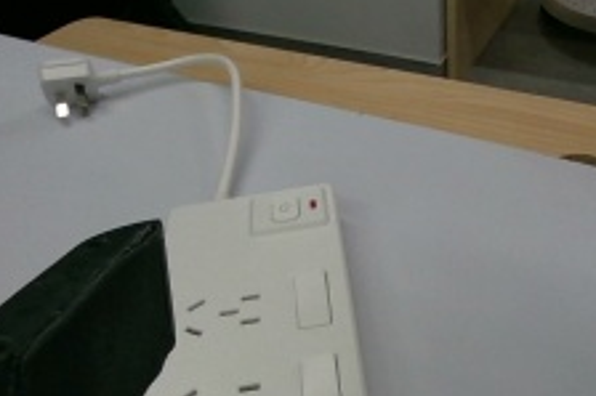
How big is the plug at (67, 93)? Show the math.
Real size ≈ 4.2 cm
Edge pixels: (67, 59), (67, 118)
Apparent size = 118 - 59 = 59 px
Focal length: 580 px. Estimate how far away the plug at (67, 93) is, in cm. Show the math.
Distance from the camera = focal length × real size / apparent size = 580 × 4.2 / 59 = 41.3 cm
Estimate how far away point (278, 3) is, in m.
1.670
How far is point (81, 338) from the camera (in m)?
0.067
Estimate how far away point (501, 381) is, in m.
0.233
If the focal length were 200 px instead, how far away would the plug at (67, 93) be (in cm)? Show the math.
Distance from the camera = focal length × real size / apparent size = 200 × 4.2 / 59 = 14.2 cm
